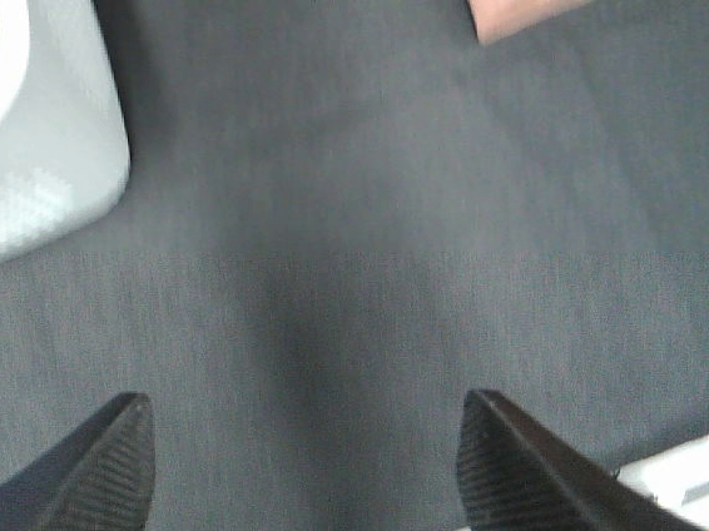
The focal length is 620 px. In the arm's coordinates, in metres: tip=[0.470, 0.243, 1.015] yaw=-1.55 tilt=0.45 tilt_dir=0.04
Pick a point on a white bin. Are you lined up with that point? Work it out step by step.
White bin: pixel (20, 155)
Spot straight below the gripper: (300, 359)
Error right in the picture ≈ -0.124 m
Error up in the picture ≈ 0.094 m
Picture right, in the arm's axes = (cos(yaw), sin(yaw)) = (cos(-1.55), sin(-1.55)) = (0.021, -1.000)
Picture up, in the arm's axes = (-sin(yaw), cos(yaw)) = (1.000, 0.021)
Move = error right * picture right + error up * picture up = -0.124 * (0.021, -1.000) + 0.094 * (1.000, 0.021) = (0.091, 0.126) m
Goal = tip + move = (0.470, 0.243) + (0.091, 0.126) = (0.561, 0.369) m
Distance to move = sqrt(0.091^2 + 0.126^2) = 0.155 m
Lined up (within 0.02 m)? 0.155 >= 0.02, so no
